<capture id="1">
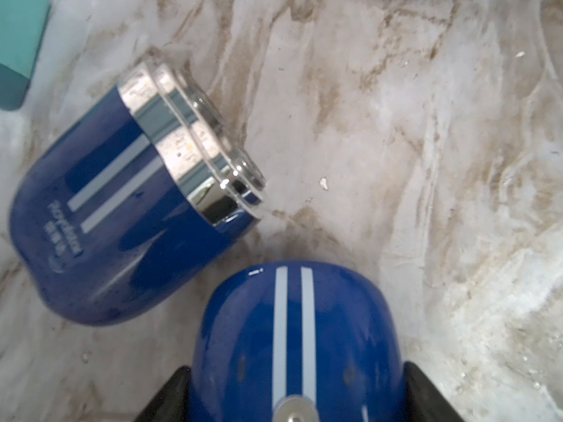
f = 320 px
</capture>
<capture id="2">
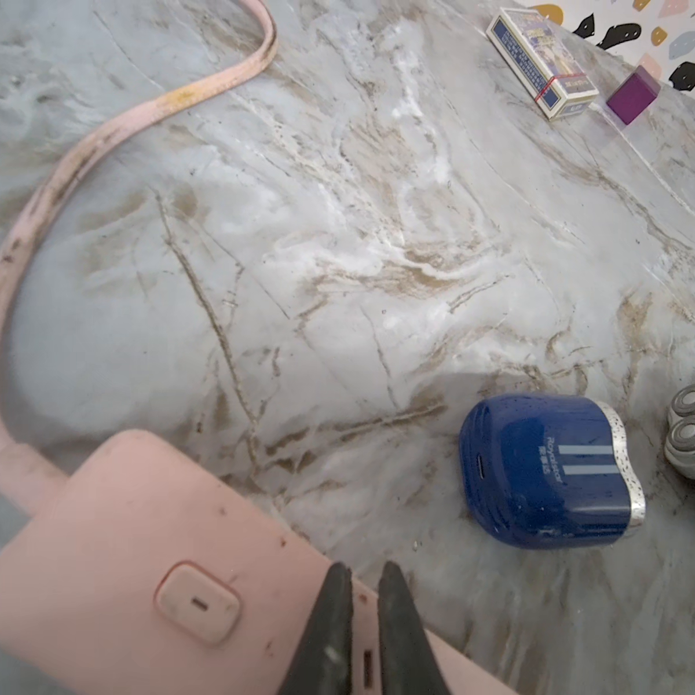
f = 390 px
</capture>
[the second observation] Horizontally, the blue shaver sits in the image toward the right.
